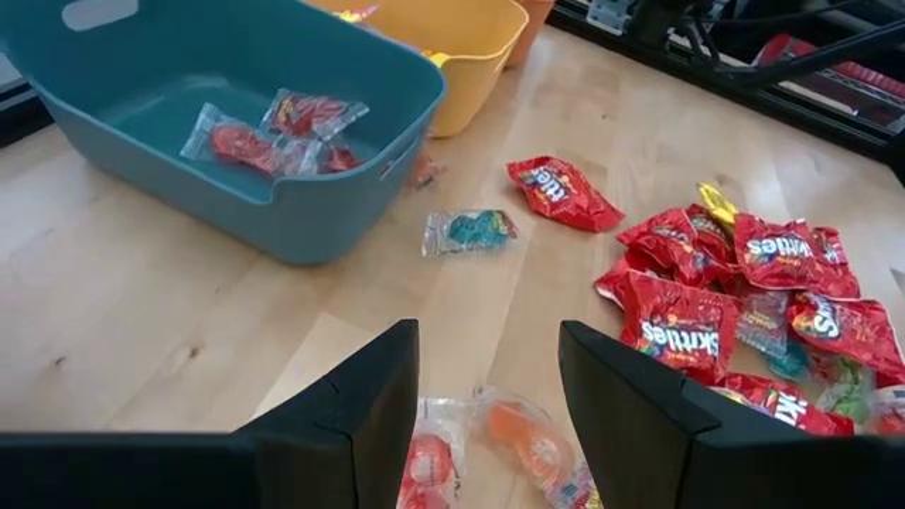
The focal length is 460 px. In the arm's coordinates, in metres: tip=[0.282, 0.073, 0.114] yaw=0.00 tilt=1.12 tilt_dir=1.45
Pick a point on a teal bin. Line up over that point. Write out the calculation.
Teal bin: pixel (127, 65)
Where the gripper would land: (411, 494)
Offset right in the picture ~ -0.206 m
Offset up in the picture ~ 0.226 m
Picture right, in the arm's axes = (cos(yaw), sin(yaw)) = (cos(0.00), sin(0.00)) = (1.000, 0.000)
Picture up, in the arm's axes = (-sin(yaw), cos(yaw)) = (0.000, 1.000)
Move = offset right * picture right + offset up * picture up = -0.206 * (1.000, 0.000) + 0.226 * (0.000, 1.000) = (-0.206, 0.226) m
Target = tip + move = (0.282, 0.073) + (-0.206, 0.226) = (0.076, 0.299) m
Distance to move = sqrt((-0.206)**2 + 0.226**2) = 0.306 m
Lined up before moving (within 0.02 m)? 0.306 >= 0.02, so no
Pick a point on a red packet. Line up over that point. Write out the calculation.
Red packet: pixel (563, 198)
Where the gripper would land: (411, 494)
Offset right in the picture ~ 0.096 m
Offset up in the picture ~ 0.204 m
Picture right, in the arm's axes = (cos(yaw), sin(yaw)) = (cos(0.00), sin(0.00)) = (1.000, 0.000)
Picture up, in the arm's axes = (-sin(yaw), cos(yaw)) = (0.000, 1.000)
Move = offset right * picture right + offset up * picture up = 0.096 * (1.000, 0.000) + 0.204 * (0.000, 1.000) = (0.096, 0.204) m
Target = tip + move = (0.282, 0.073) + (0.096, 0.204) = (0.378, 0.277) m
Distance to move = sqrt(0.096**2 + 0.204**2) = 0.225 m
Lined up before moving (within 0.02 m)? 0.225 >= 0.02, so no
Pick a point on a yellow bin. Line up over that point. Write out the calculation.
Yellow bin: pixel (467, 28)
Where the gripper would land: (411, 494)
Offset right in the picture ~ 0.015 m
Offset up in the picture ~ 0.380 m
Picture right, in the arm's axes = (cos(yaw), sin(yaw)) = (cos(0.00), sin(0.00)) = (1.000, 0.000)
Picture up, in the arm's axes = (-sin(yaw), cos(yaw)) = (0.000, 1.000)
Move = offset right * picture right + offset up * picture up = 0.015 * (1.000, 0.000) + 0.380 * (0.000, 1.000) = (0.015, 0.380) m
Target = tip + move = (0.282, 0.073) + (0.015, 0.380) = (0.297, 0.453) m
Distance to move = sqrt(0.015**2 + 0.380**2) = 0.380 m
Lined up before moving (within 0.02 m)? 0.380 >= 0.02, so no
